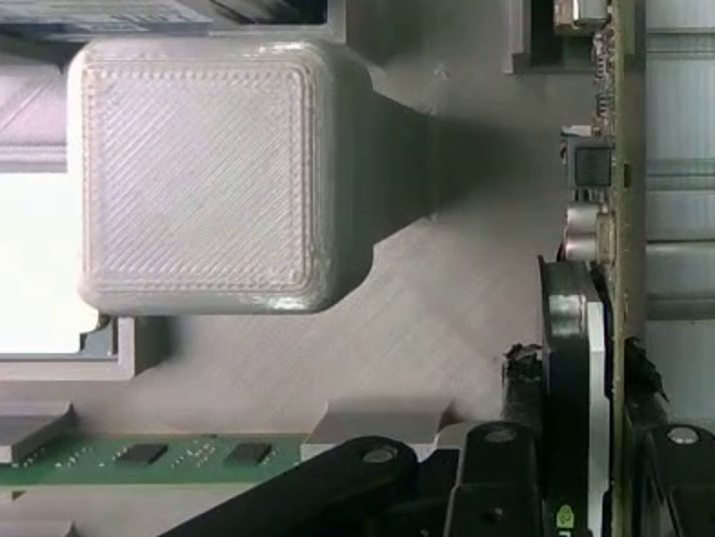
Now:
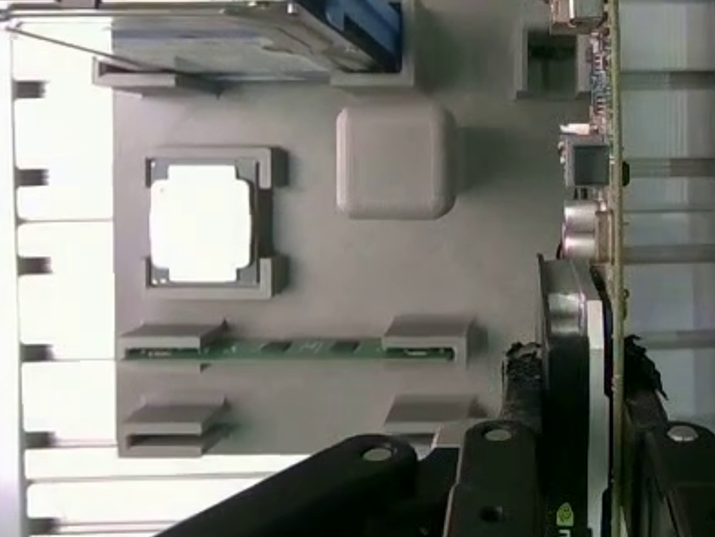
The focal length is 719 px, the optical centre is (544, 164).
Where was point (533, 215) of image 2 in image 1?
[539, 248]
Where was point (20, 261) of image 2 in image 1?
out of view
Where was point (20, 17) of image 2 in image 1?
out of view
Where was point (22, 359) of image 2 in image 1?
out of view
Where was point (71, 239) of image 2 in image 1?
out of view
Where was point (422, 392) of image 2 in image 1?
hidden
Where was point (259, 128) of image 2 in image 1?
hidden
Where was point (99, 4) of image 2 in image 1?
out of view
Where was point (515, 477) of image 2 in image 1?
on the gripper
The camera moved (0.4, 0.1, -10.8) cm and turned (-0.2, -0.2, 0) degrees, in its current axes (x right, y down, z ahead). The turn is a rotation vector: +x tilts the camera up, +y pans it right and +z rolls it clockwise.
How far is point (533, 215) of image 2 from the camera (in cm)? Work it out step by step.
In image 1: (539, 248)
Lens distortion: small
With the camera's turn undone = (539, 248) rotated by (0.2, 0.2, 0) degrees = (542, 245)
Disparity in y = 245 − 215 = 30 px
Pixels from centre = 245 − 164 = 81 px
Depth = (focal length × move down − pixels from centre × move ahead) ÷ disparity = (719 × 0.1 − 81 × (-10.8)) ÷ 30 = (71.9 − (-874.8)) ÷ 30 = 946.7 ÷ 30 = 31.6 cm
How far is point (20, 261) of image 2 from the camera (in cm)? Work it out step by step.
In image 1: out of view, so can't triangulate
Depth by eye ≈ 32.4 cm
